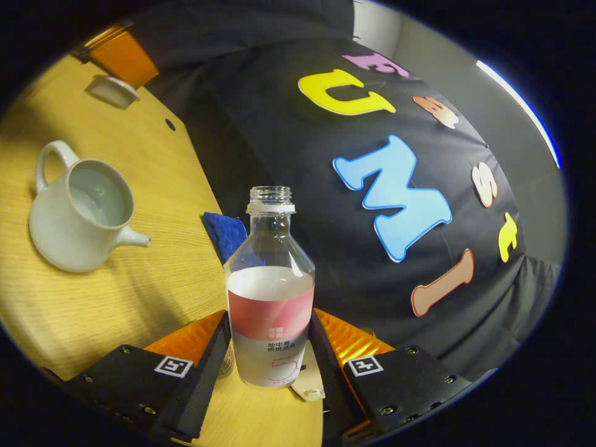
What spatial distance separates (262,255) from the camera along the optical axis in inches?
4.17

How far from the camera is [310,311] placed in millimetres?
117

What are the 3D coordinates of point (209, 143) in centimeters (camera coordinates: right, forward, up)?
(-26.4, 52.5, 28.5)

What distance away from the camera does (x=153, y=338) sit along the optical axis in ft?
0.414

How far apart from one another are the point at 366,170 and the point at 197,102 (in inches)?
23.55

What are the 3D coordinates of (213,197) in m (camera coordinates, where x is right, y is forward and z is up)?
(-0.230, 0.508, 0.083)

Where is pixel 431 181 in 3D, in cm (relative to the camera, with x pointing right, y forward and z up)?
(42.6, 50.6, 14.8)

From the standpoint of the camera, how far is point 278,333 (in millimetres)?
101

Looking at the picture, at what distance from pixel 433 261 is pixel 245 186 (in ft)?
1.951

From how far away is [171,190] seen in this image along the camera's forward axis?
1.092ft

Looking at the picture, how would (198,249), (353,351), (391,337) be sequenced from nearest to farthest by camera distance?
(353,351), (198,249), (391,337)

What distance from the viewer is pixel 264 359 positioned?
0.103 m

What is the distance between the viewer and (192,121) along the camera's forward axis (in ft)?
1.684

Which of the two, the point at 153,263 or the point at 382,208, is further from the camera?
the point at 382,208

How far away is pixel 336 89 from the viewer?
0.521 m

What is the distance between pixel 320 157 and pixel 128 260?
1.632 ft

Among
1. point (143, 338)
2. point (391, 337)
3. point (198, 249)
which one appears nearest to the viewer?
point (143, 338)

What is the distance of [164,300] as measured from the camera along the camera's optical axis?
17.7 centimetres

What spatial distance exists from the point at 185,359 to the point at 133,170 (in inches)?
13.19

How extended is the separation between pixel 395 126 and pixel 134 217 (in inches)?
28.55

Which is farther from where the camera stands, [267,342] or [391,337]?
[391,337]

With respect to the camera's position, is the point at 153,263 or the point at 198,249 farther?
the point at 198,249

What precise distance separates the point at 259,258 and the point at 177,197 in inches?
13.07
